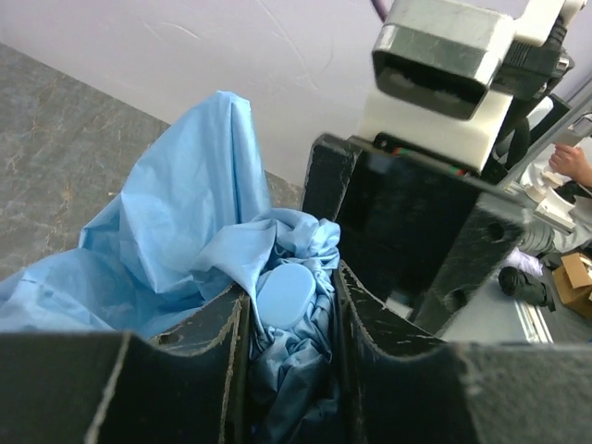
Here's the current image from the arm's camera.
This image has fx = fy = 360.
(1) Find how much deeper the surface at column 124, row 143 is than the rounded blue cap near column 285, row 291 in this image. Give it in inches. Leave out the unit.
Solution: 20.4
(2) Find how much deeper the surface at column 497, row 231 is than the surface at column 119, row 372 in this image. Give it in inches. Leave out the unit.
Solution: 4.2
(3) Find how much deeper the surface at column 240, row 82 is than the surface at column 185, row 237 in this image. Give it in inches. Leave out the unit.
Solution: 19.2
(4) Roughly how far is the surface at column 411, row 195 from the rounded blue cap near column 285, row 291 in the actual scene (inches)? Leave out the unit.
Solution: 3.1
